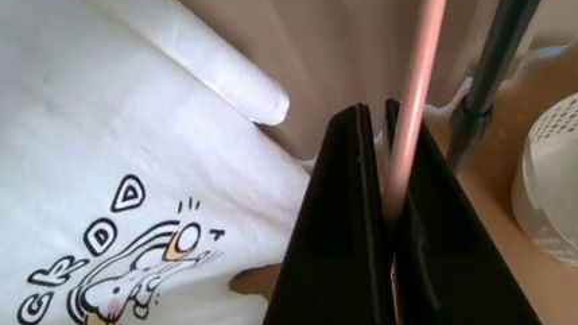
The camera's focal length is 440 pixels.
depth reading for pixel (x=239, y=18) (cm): 59.4
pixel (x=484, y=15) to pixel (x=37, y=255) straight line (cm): 77.9
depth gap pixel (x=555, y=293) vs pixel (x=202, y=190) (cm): 53.0
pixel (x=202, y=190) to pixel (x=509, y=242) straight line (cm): 88.9
